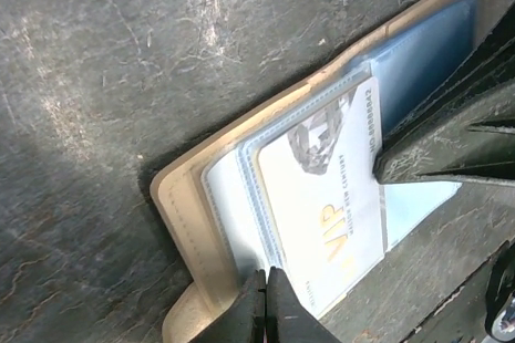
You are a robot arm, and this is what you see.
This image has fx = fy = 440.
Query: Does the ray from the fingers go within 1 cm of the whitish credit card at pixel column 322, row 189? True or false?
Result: False.
